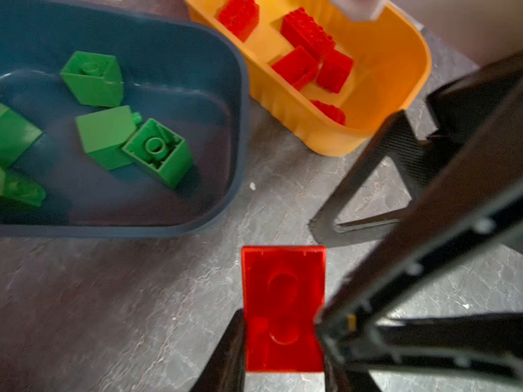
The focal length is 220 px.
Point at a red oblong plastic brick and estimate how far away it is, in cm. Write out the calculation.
Position in the image: (282, 271)
Edges: (283, 246), (283, 371)
Span in the image = 371 - 246 = 125 px
Physical span ≈ 4.6 cm
Distance from the camera = focal length * physical span / span in the image = 220 * 4.6 / 125 = 8.1 cm
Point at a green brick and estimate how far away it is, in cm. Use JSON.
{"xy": [106, 128], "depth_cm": 17.5}
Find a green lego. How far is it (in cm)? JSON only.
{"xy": [91, 72], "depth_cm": 18.9}
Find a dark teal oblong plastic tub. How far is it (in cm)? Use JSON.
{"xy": [182, 66], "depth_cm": 20.8}
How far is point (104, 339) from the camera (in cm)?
16.7
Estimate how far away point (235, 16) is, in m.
0.25
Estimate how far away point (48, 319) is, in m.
0.16
